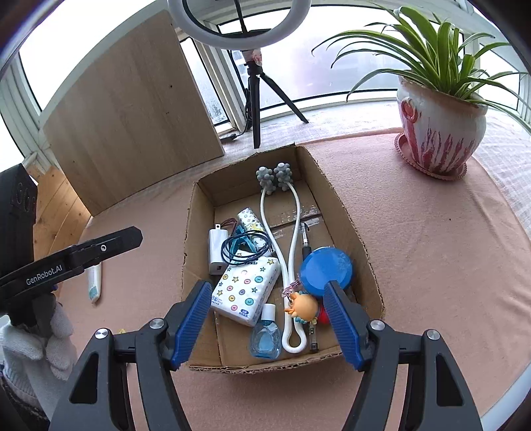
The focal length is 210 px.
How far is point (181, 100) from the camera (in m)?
0.345
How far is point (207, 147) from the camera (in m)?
0.426
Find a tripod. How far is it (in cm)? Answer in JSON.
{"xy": [252, 66], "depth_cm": 31.5}
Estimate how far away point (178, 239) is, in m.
0.318
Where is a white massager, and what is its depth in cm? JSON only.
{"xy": [291, 265], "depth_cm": 21.3}
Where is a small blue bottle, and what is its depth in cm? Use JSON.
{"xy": [265, 338], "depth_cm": 17.3}
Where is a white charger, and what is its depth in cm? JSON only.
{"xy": [217, 249], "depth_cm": 23.1}
